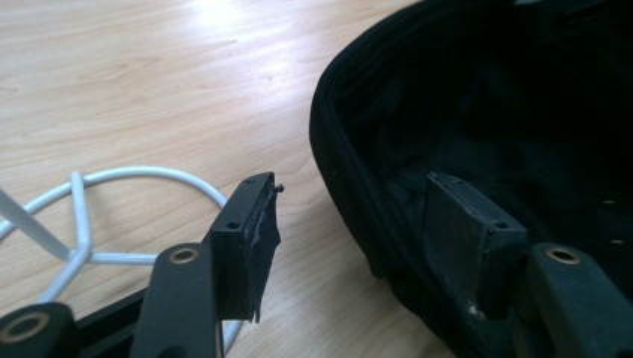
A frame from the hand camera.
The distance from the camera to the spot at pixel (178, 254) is seven centimetres.
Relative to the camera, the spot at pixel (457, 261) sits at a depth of eight centimetres.
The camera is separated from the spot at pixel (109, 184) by nineteen centimetres.
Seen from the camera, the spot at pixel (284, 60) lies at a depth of twenty-nine centimetres.
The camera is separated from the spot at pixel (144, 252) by seventeen centimetres.
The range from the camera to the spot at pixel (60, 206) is eighteen centimetres.
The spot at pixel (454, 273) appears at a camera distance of eight centimetres.
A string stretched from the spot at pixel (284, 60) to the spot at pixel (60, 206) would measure twenty centimetres.
